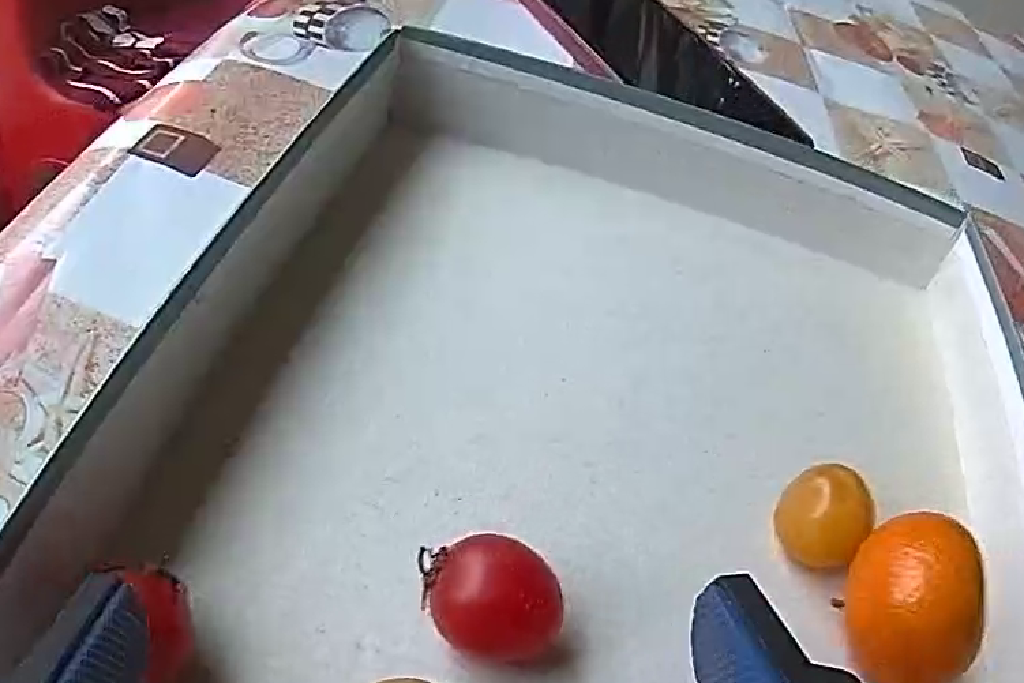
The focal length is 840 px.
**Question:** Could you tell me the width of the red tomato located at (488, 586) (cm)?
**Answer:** 2.4 centimetres

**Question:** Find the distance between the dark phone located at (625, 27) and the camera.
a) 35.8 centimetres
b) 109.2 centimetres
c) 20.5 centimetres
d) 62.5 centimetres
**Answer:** a

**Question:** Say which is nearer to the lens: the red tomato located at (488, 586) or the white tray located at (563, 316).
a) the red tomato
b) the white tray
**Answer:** a

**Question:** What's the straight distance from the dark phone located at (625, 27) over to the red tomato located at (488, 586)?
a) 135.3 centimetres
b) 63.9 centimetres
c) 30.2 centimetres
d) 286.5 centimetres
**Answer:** c

